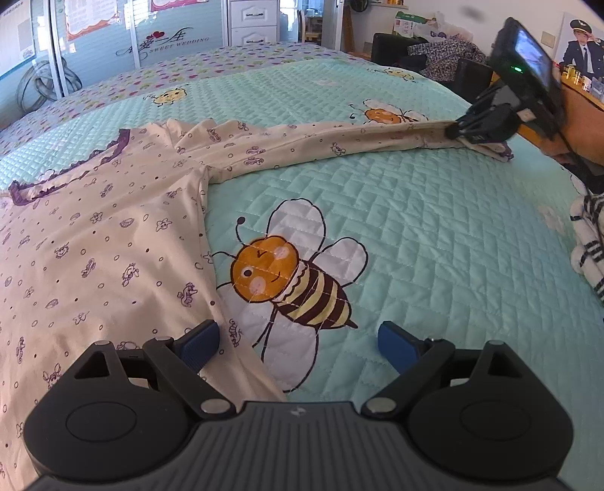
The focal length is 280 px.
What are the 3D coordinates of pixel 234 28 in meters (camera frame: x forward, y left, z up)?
(1.487, 0.440, 1.625)

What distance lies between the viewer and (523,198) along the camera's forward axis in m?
0.257

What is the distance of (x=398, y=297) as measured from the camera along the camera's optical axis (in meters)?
0.168

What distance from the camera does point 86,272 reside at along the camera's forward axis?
17.3 cm

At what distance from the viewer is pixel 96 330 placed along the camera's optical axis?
0.136 m

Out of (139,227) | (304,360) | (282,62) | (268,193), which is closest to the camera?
(304,360)

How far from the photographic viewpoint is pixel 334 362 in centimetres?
14.0

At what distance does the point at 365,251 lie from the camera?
0.192 metres

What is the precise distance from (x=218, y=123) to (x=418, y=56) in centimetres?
139.9

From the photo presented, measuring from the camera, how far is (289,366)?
138mm

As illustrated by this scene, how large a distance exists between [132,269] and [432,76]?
4.972 ft

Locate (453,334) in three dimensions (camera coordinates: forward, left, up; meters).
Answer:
(0.149, -0.096, -0.047)

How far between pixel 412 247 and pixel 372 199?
6.0 cm

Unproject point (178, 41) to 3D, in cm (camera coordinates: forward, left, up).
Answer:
(139.4, 81.4, 148.8)

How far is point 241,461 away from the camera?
43 mm

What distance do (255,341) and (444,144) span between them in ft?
1.104

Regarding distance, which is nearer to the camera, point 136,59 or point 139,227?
point 139,227

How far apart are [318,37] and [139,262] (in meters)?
2.783

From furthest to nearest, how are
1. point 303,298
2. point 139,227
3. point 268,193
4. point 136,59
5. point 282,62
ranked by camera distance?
1. point 136,59
2. point 282,62
3. point 268,193
4. point 139,227
5. point 303,298

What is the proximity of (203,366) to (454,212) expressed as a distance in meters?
0.237

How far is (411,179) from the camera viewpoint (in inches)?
10.25

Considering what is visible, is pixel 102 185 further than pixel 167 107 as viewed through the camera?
No

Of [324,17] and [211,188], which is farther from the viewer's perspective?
[324,17]
